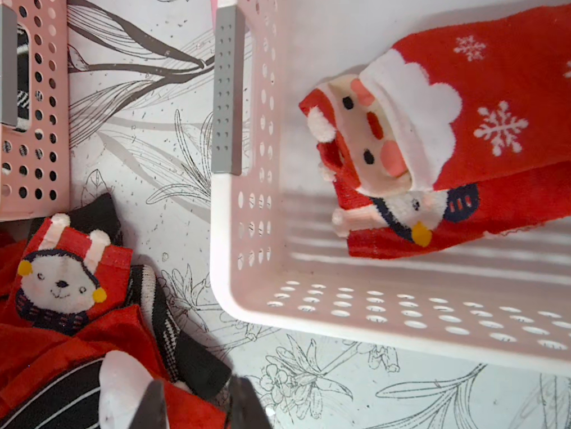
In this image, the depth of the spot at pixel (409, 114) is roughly 23 centimeters.
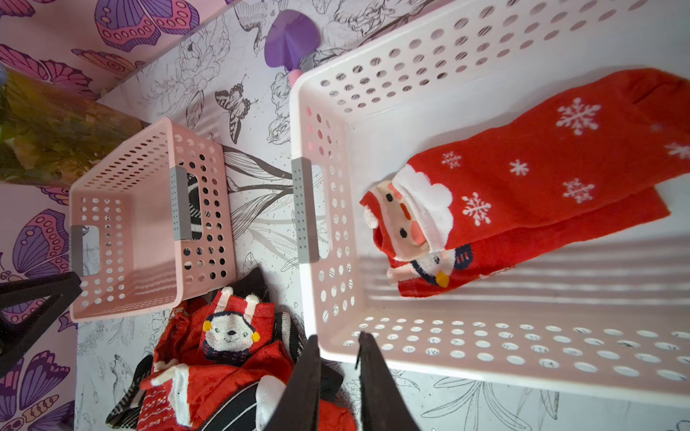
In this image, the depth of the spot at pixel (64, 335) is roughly 59 centimeters.
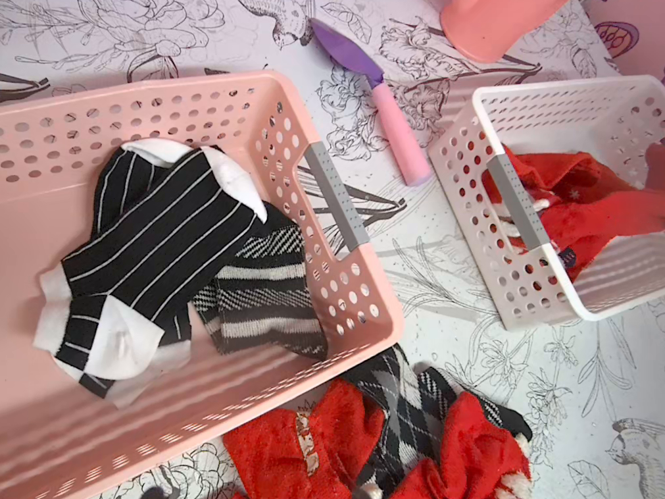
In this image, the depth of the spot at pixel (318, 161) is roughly 33 centimeters.
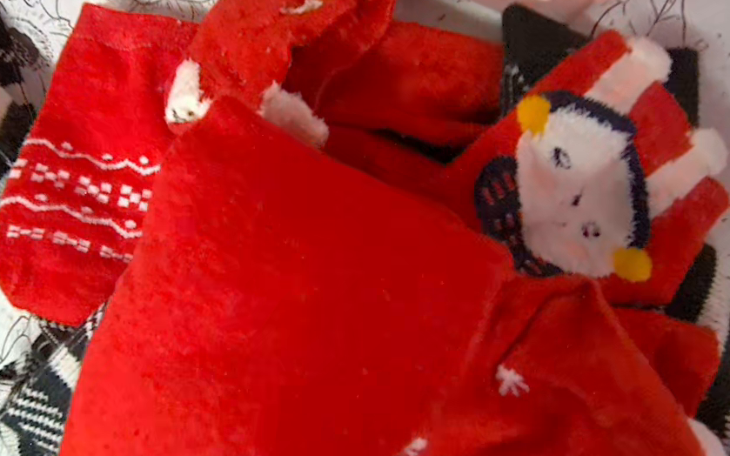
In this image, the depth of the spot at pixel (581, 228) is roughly 21 centimeters.
